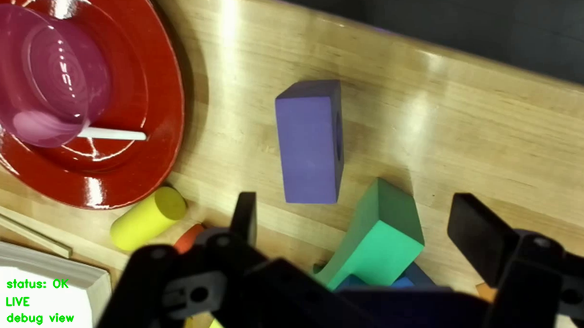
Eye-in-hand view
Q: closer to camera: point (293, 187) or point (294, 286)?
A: point (294, 286)
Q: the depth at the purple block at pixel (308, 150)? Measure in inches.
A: 9.2 in
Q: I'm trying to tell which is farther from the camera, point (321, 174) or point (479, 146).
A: point (479, 146)
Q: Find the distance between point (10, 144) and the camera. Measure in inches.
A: 14.5 in
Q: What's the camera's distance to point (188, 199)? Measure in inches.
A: 14.3 in
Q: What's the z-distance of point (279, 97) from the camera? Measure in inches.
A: 9.0 in
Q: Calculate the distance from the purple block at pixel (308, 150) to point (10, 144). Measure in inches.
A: 13.1 in
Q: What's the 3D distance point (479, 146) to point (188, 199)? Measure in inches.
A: 10.7 in
